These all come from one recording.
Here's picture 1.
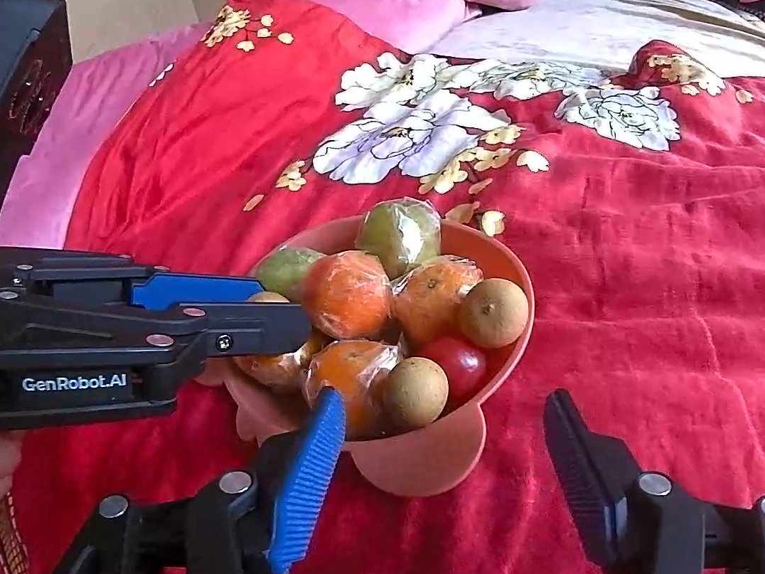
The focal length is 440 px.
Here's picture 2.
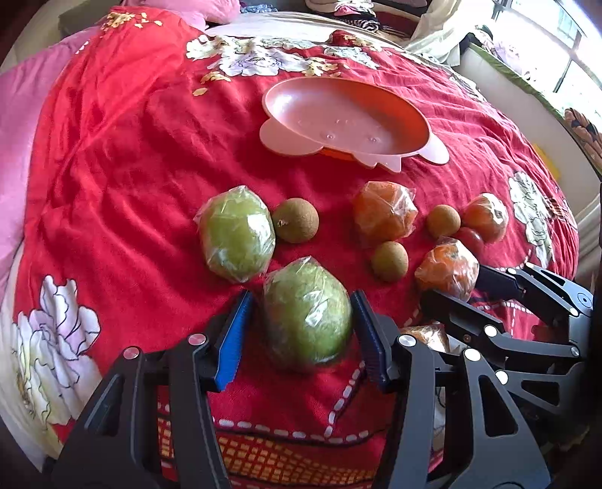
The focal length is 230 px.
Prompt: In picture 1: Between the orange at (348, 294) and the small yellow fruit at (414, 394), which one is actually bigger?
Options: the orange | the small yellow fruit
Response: the orange

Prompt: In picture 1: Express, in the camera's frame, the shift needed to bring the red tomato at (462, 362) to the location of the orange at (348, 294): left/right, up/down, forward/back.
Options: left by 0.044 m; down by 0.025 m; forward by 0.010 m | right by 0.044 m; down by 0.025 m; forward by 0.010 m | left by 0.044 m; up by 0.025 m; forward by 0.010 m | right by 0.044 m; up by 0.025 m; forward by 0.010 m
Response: left by 0.044 m; up by 0.025 m; forward by 0.010 m

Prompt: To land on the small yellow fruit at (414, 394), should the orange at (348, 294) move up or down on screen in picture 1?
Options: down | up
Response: down

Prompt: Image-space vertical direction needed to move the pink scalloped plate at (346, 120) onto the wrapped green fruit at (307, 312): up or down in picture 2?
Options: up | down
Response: down

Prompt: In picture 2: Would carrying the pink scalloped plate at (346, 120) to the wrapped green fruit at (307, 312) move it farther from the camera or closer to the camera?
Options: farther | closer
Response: closer

